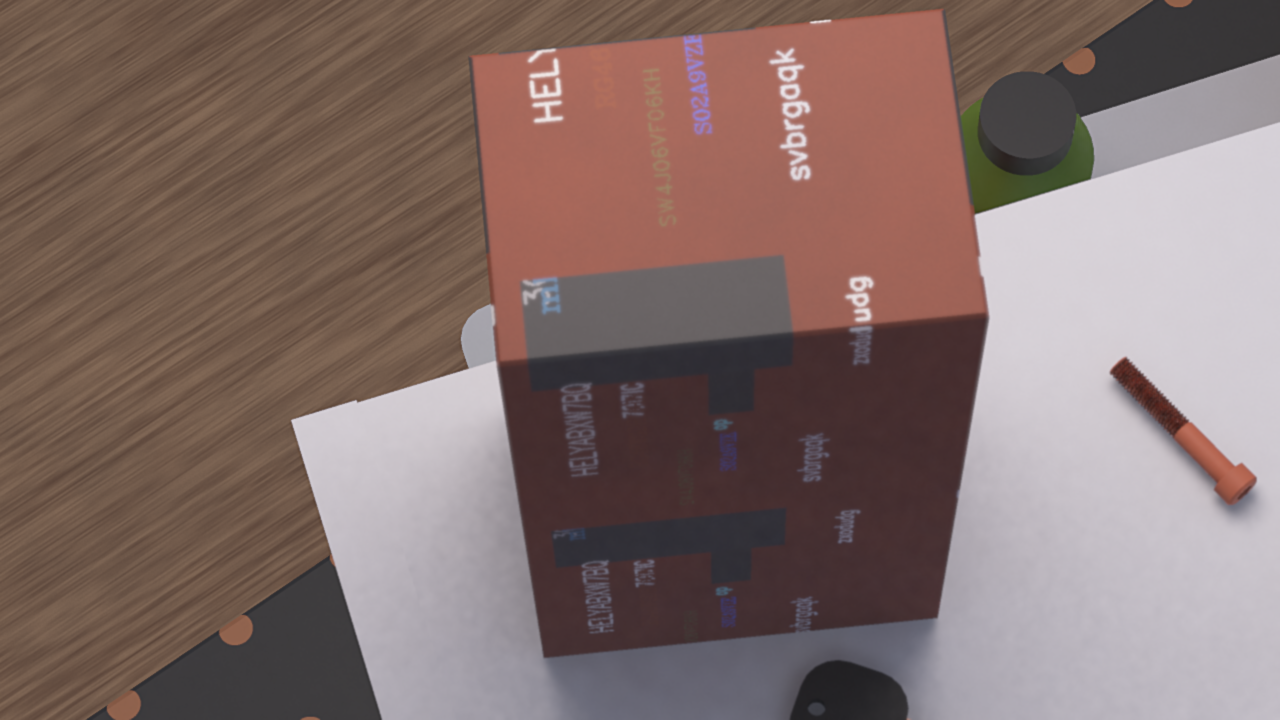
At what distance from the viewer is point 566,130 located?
0.698 metres

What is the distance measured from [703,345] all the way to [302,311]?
1.346m

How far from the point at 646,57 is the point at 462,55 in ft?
4.505

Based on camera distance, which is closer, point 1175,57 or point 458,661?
point 458,661

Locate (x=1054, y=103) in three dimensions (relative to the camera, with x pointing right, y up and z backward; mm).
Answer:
(129, 80, -1150)

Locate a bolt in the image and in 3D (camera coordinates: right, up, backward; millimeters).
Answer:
(1186, 434), at (127, -17, -862)

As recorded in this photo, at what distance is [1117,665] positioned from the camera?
0.849 metres

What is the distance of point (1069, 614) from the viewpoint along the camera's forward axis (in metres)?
0.854

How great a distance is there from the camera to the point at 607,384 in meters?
0.696

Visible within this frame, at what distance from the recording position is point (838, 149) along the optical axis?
2.283 feet

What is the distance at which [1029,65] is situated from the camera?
6.753 ft

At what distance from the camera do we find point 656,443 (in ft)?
2.388

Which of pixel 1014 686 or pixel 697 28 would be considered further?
pixel 697 28

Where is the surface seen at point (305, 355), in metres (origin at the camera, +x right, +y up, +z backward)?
(-0.181, 0.002, -2.004)

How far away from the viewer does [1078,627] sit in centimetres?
85.3

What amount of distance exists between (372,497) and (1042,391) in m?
0.160

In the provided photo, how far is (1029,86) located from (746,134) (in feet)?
1.538

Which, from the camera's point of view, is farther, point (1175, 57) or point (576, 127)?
point (1175, 57)
